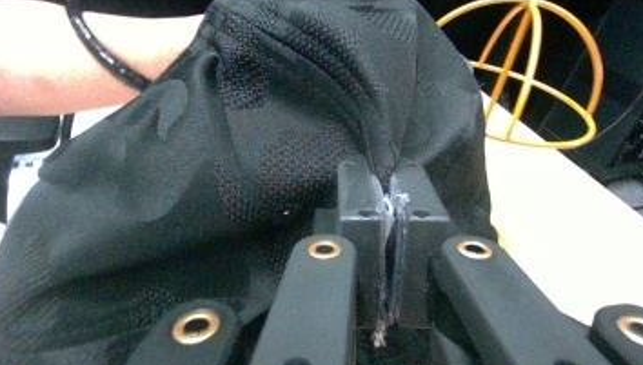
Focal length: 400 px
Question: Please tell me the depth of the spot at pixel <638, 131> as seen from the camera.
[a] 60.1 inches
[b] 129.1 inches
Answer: [a]

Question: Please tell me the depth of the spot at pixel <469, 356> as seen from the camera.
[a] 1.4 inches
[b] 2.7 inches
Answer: [b]

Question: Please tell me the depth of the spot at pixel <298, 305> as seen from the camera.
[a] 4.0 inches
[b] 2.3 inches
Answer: [b]

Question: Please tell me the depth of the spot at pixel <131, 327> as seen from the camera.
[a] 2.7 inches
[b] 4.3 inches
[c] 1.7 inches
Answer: [b]

